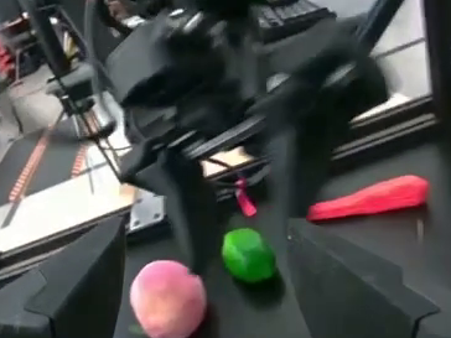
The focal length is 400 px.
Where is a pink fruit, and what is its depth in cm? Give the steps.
Pixel: (167, 300)
Edges: (130, 301), (206, 301)
Span in pixels = 206 - 130 = 76 px
Real span: about 7.3 cm
Depth = focal length * real span / span in pixels = 400 * 7.3 / 76 = 38.4 cm
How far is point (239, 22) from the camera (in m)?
0.265
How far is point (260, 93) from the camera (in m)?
0.232
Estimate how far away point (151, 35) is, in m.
0.215
